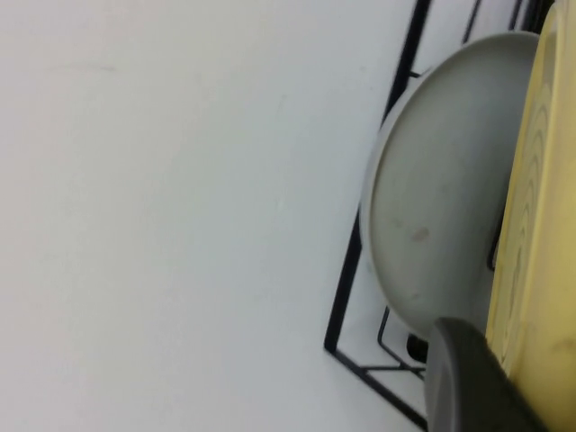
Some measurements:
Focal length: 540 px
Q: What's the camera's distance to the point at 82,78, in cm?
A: Maybe 29.0cm.
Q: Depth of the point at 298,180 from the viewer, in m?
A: Looks like 0.365m.
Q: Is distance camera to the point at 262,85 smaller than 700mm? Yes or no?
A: Yes
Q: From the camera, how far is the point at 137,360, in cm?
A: I'd estimate 34.0cm.
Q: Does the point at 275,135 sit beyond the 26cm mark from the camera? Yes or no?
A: Yes
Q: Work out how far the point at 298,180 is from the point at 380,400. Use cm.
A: Approximately 20.5cm.
